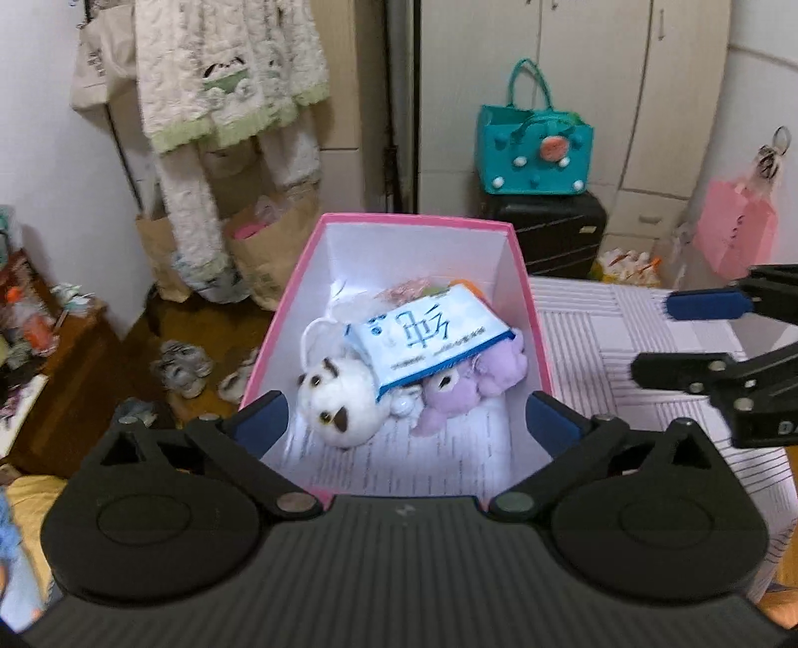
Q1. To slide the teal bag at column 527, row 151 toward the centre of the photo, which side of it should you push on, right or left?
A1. right

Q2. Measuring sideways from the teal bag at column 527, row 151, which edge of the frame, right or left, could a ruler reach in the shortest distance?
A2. right

